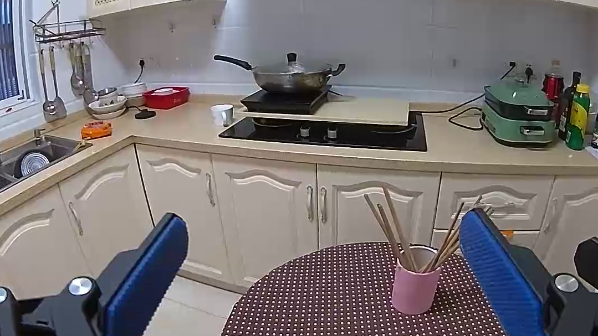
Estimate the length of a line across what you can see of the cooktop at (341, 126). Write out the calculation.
Physical size: about 74.4 cm
Opposite edges: (238, 121), (424, 131)
Size in pixels = sqrt((424 - 238)^2 + (131 - 121)^2) = 186 px
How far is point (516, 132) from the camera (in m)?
1.019
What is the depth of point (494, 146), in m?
1.068
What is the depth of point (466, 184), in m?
0.982
